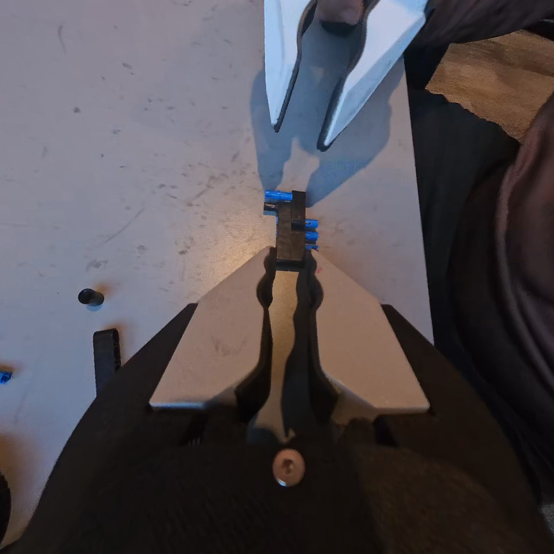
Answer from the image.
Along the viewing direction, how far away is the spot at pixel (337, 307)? 92 millimetres
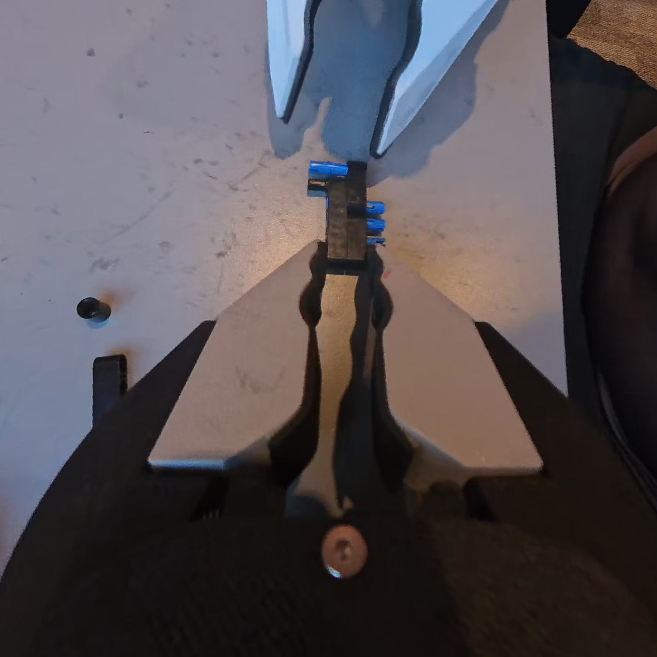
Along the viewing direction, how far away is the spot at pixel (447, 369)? 82 millimetres
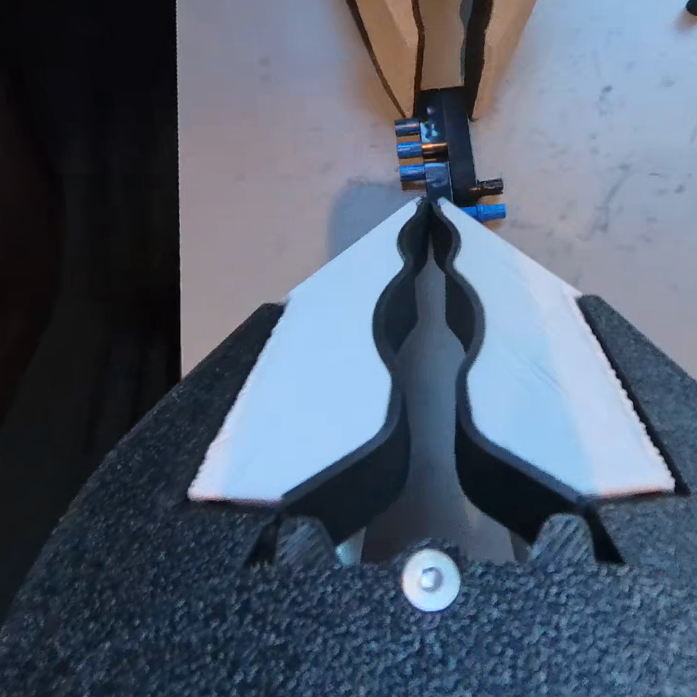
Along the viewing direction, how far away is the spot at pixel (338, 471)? 71 millimetres
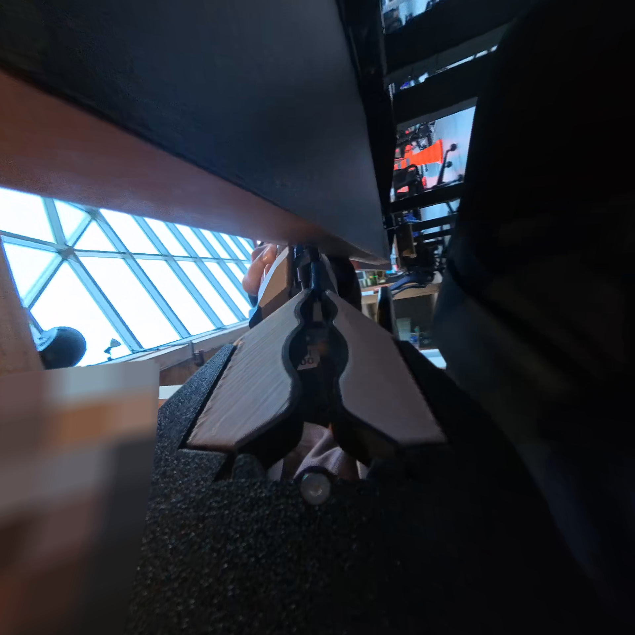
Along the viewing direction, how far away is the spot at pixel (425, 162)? 3551 millimetres
